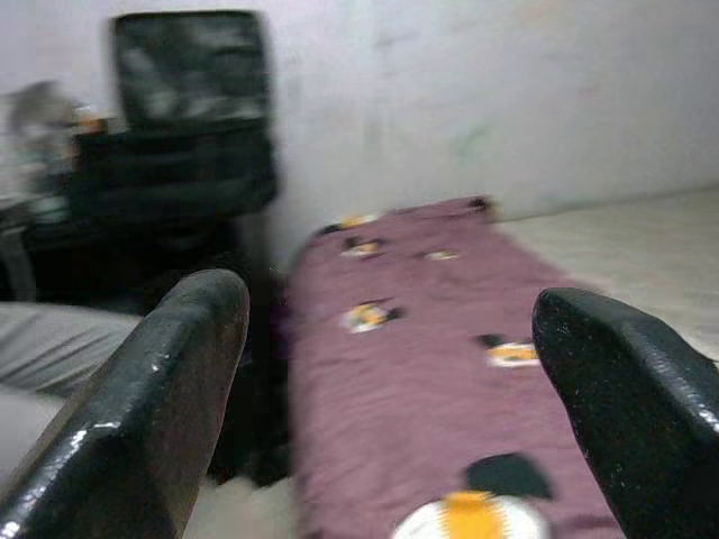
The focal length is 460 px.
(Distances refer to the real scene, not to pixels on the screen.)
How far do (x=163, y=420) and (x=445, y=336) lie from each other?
814mm

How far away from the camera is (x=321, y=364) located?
0.838m

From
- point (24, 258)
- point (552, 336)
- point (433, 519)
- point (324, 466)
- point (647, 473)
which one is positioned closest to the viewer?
point (647, 473)

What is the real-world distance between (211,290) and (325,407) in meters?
0.673

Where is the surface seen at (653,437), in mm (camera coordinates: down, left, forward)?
(23, -41, 64)

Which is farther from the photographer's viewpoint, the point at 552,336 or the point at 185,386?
the point at 552,336

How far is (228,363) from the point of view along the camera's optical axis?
0.297 feet

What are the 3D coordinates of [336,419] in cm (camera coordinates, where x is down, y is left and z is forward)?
(22.4, 3.9, 68.2)

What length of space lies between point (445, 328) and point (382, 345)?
12.6 centimetres

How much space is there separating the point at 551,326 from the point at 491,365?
27.36 inches

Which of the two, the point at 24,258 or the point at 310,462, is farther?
the point at 24,258

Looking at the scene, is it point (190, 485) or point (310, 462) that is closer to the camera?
point (190, 485)

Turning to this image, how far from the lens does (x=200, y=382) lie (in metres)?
0.074

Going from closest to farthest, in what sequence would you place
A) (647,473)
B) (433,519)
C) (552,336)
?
(647,473) < (552,336) < (433,519)

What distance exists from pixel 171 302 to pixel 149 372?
20 millimetres

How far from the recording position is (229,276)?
0.095 metres

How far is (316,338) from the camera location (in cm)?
92.2

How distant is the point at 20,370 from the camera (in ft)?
2.354

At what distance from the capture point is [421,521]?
49.1cm

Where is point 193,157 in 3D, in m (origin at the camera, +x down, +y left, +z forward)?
(-0.243, 0.365, 0.987)

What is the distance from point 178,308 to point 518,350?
774 millimetres

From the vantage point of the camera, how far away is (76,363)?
2.481 ft

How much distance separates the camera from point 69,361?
75.2 centimetres
